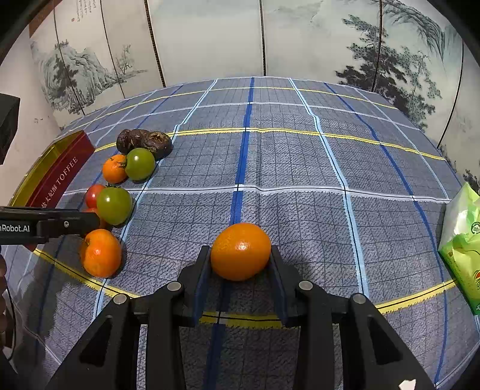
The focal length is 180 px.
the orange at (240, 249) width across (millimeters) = 38
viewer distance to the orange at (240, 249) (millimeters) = 99
